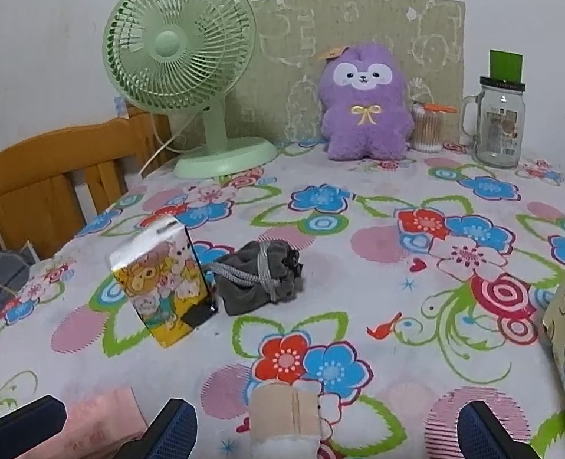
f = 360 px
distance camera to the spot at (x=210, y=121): 22.2 in
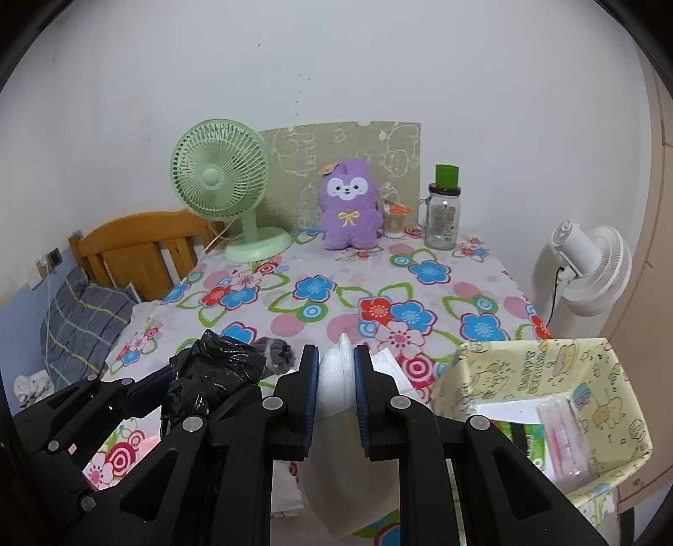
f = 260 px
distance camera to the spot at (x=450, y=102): 18.3 in
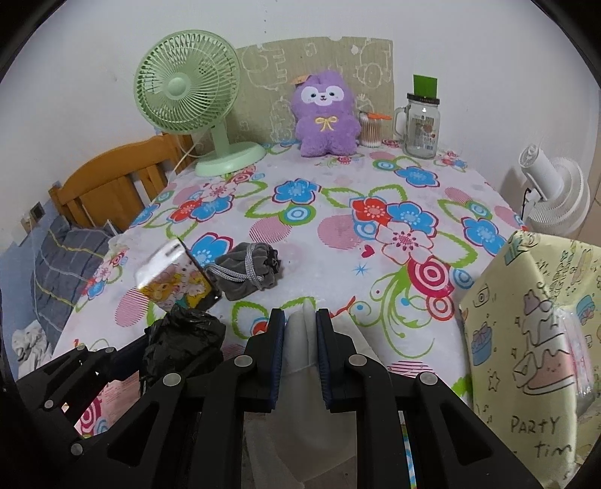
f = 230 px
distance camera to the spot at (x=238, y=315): 7.9 in
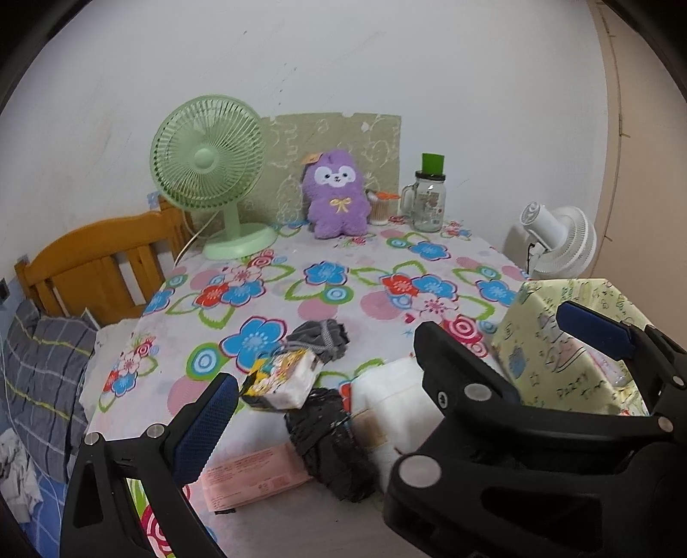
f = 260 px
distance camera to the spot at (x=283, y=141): 21.2 in
